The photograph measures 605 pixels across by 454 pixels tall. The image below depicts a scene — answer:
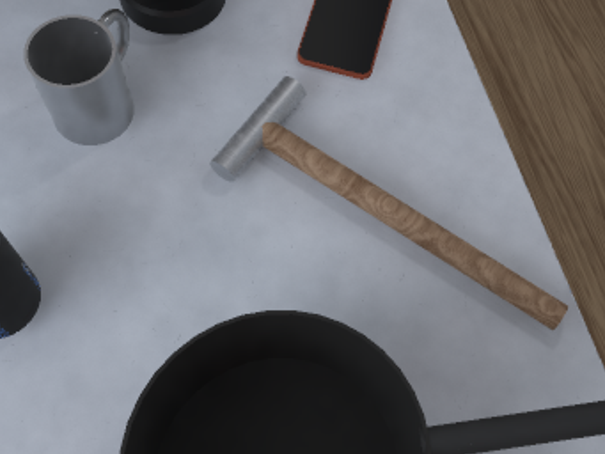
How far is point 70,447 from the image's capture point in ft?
2.14

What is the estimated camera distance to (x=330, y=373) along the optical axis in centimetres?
67.3

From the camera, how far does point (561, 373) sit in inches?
26.81

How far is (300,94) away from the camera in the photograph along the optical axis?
758mm

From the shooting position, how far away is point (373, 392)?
645 millimetres

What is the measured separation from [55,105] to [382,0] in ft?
1.09

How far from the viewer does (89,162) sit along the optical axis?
74.6 cm

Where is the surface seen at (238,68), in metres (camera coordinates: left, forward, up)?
(0.061, 0.790, 0.152)

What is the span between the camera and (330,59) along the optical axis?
2.585 ft

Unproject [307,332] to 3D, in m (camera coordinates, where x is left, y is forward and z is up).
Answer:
(-0.004, 0.608, -0.077)

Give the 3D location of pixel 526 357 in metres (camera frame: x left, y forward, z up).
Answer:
(-0.190, 0.686, -0.111)

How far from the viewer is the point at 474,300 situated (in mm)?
704

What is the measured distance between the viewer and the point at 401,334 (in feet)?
2.27
